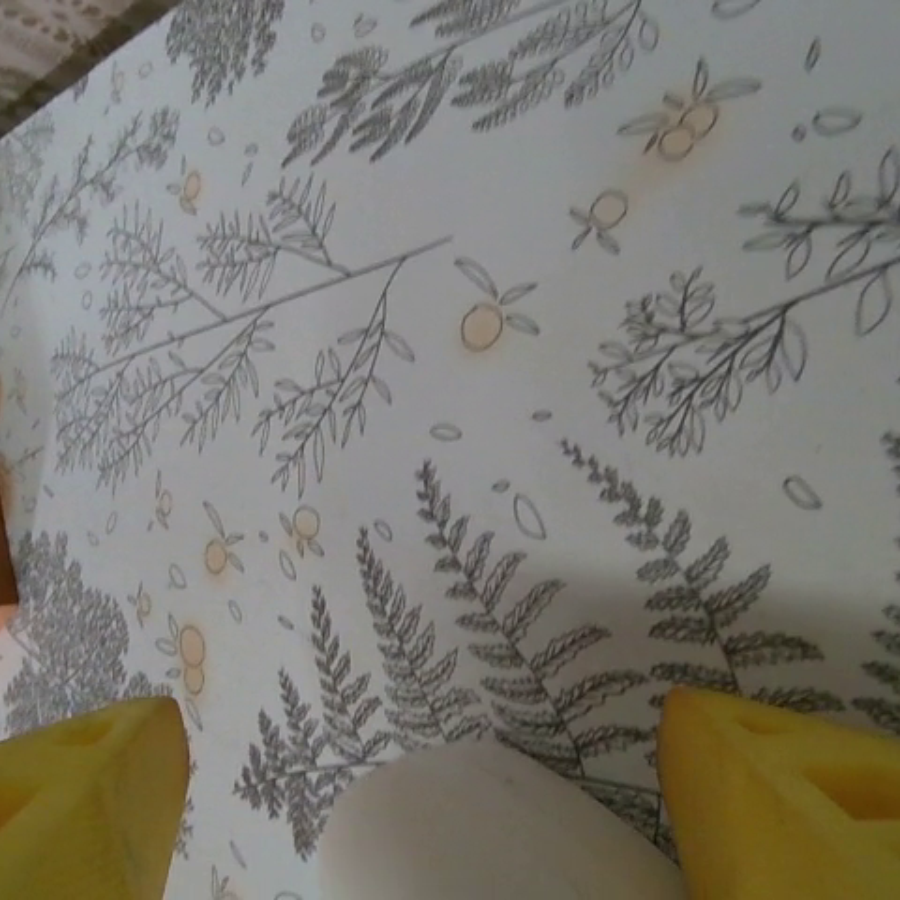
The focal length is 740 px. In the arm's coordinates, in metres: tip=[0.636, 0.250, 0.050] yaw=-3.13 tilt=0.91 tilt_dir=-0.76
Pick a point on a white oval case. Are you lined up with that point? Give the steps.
White oval case: at (503, 835)
Where the gripper would land, going straight down: (541, 696)
Offset right in the picture ~ 0.008 m (measured in the arm's xy plane; from this camera angle, the point appears left of the landing spot)
Offset up in the picture ~ -0.013 m
Picture right, in the arm's axes = (cos(yaw), sin(yaw)) = (cos(-3.13), sin(-3.13)) = (-1.000, -0.012)
Picture up, in the arm's axes = (-sin(yaw), cos(yaw)) = (0.012, -1.000)
Move = offset right * picture right + offset up * picture up = 0.008 * (-1.000, -0.012) + (-0.013) * (0.012, -1.000) = (-0.008, 0.013) m
Target = tip + move = (0.636, 0.250) + (-0.008, 0.013) = (0.628, 0.263) m
Distance to move = sqrt((-0.008)**2 + 0.013**2) = 0.015 m
Lined up (within 0.02 m)? 0.015 < 0.02, so yes
